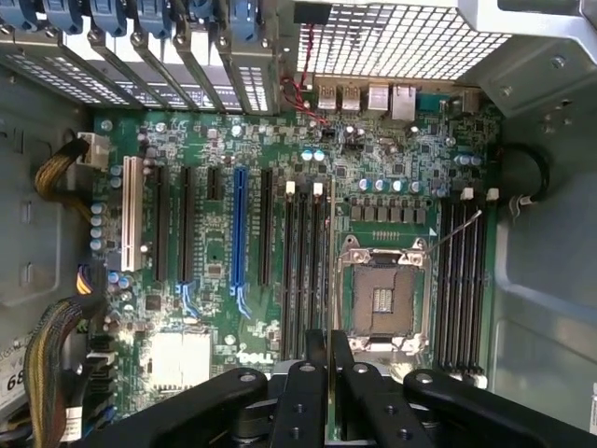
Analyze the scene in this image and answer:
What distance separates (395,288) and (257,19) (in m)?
0.215

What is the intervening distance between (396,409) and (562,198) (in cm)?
21.3

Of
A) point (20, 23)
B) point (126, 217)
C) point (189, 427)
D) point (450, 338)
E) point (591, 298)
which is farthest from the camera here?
point (450, 338)

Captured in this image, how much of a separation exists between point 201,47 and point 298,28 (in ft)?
0.161

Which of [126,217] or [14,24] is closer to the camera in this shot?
[14,24]

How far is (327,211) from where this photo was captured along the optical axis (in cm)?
29.0

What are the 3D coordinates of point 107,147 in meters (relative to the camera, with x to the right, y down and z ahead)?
(-0.146, -0.063, 0.280)

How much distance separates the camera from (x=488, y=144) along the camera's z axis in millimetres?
294

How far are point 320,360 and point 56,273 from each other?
222 millimetres

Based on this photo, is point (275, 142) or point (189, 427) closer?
point (189, 427)

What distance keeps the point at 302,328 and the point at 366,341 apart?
5.2 cm

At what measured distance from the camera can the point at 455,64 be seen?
227 mm

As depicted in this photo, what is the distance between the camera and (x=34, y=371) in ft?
0.673

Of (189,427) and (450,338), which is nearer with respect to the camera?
(189,427)

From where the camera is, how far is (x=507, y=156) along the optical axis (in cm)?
28.4

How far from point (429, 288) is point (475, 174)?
0.327 feet

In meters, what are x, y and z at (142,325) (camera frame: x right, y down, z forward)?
(-0.123, 0.076, 0.288)

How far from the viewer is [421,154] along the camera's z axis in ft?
0.960

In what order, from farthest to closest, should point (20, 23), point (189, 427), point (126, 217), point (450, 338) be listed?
point (450, 338), point (126, 217), point (20, 23), point (189, 427)

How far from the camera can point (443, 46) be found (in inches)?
7.84

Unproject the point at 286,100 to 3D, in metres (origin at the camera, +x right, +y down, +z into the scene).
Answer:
(-0.008, -0.098, 0.280)

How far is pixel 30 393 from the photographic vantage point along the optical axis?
207 mm

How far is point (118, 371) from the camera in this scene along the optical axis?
0.950ft
